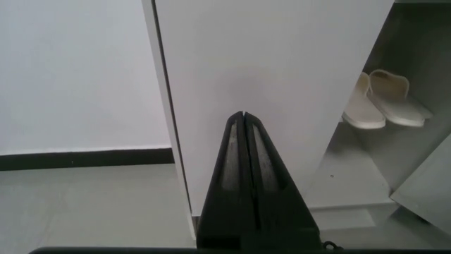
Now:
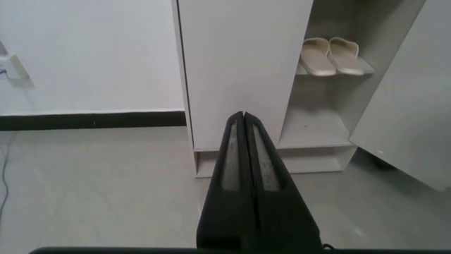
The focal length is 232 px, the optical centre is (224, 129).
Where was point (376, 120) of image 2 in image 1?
[436, 183]
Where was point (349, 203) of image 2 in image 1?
out of view
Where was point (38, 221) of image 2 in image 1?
out of view
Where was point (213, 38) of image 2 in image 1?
[214, 94]
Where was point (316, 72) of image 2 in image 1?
[359, 123]
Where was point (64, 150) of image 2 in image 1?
[34, 198]
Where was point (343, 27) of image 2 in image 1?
[381, 50]
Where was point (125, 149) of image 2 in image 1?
[108, 196]
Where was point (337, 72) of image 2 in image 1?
[387, 122]
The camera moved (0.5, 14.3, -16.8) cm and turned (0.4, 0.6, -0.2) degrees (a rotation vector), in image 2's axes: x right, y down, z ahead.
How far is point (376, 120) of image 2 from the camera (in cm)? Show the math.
In image 1: (436, 183)
Lens distortion: small
Without the rotation = (436, 183) rotated by (-0.4, -0.6, 0.2) degrees = (432, 185)
Shift in y = 185 - 120 = 65 px
Pixels from centre = 185 - 129 = 56 px
Depth = (focal length · move down - pixels from centre · move ahead) / shift = (232 · 14.3 - 56 · (-16.8)) / 65 = (3317.6 - (-940.8)) / 65 = 4258.4 / 65 = 65.5 cm
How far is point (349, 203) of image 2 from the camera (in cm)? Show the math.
In image 1: out of view, so can't triangulate
Depth by eye ≈ 76.4 cm
